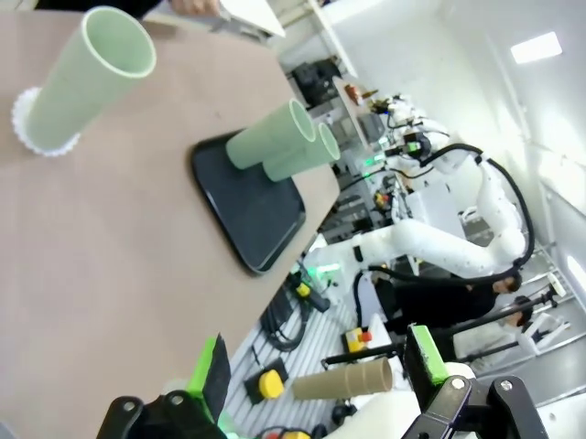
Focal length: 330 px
Input: what is distance of pixel (247, 171) to the camera
[cm] Answer in JSON.
Output: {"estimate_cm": 68.7}
Input: what is distance of pixel (358, 17) to the camera
[cm] Answer in JSON.
Output: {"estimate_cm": 348.7}
Input: what is distance of pixel (363, 15) to the camera
[cm] Answer in JSON.
Output: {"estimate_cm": 345.1}
Input: what is distance of pixel (242, 178) to the camera
[cm] Answer in JSON.
Output: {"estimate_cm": 65.7}
Input: what is distance of pixel (214, 351) to the camera
[cm] Answer in JSON.
Output: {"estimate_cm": 11.4}
Input: what is distance of pixel (172, 322) to the camera
[cm] Answer in JSON.
Output: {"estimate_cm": 39.5}
